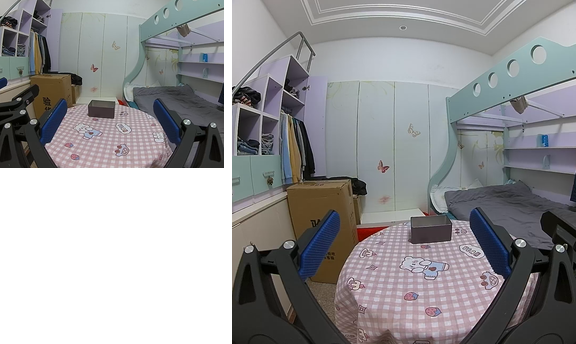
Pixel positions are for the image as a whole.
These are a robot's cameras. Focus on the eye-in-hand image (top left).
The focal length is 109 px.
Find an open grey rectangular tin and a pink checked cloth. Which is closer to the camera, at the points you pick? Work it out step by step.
Open grey rectangular tin: pixel (101, 109), depth ≈ 53.4 cm
Pink checked cloth: pixel (103, 146), depth ≈ 31.4 cm
Comparison: 31.4 < 53.4
Closer: pink checked cloth
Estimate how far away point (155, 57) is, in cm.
182.4
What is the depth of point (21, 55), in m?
1.004
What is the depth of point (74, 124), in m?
0.449
